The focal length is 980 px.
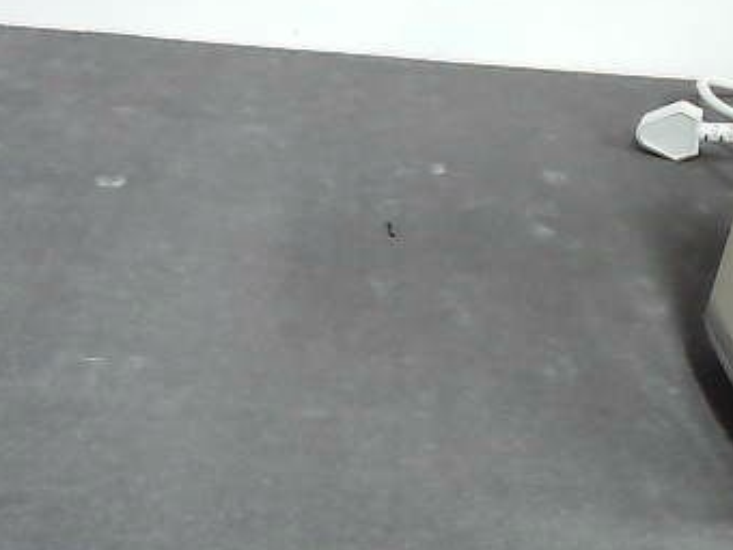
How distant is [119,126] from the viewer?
0.577 meters

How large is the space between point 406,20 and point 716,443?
0.462m

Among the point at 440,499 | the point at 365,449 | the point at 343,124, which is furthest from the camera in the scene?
the point at 343,124

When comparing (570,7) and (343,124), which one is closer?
(343,124)

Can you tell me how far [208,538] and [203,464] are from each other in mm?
34

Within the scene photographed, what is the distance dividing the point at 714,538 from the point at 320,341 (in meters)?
0.166

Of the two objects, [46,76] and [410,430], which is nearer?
[410,430]

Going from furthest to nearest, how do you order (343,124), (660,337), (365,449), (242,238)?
1. (343,124)
2. (242,238)
3. (660,337)
4. (365,449)

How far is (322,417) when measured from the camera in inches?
13.67

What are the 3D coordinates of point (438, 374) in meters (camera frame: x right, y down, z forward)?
(0.028, 0.038, 0.376)

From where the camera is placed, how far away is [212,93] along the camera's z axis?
638 mm

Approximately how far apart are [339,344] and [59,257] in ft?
0.447

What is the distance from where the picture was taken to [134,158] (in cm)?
53.8

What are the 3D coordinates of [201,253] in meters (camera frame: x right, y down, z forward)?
(-0.075, -0.010, 0.449)

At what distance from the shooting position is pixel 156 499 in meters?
0.304

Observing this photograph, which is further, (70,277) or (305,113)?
(305,113)

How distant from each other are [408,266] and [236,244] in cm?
8.1

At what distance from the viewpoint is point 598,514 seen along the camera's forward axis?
0.311m

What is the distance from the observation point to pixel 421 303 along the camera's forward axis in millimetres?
423

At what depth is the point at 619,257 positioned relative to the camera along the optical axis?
0.474 m

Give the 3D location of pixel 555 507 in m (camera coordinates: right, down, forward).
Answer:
(0.061, 0.076, 0.312)

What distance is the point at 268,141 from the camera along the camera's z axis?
57.4 cm

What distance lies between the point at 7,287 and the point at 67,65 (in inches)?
11.64
